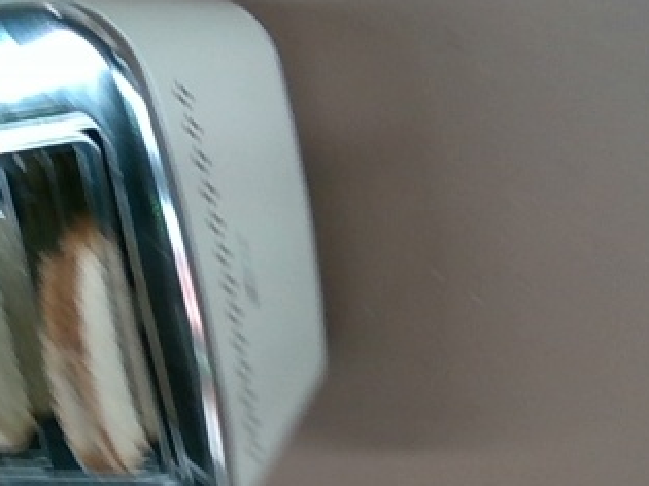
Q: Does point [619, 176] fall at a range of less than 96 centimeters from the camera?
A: yes
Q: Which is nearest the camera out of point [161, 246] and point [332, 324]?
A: point [161, 246]
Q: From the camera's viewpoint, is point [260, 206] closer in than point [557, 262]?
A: yes
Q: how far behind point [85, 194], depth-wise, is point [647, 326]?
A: 14.4 centimeters
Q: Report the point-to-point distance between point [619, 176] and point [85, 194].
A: 27.6 centimeters
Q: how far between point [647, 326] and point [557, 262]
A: 6.1 centimeters
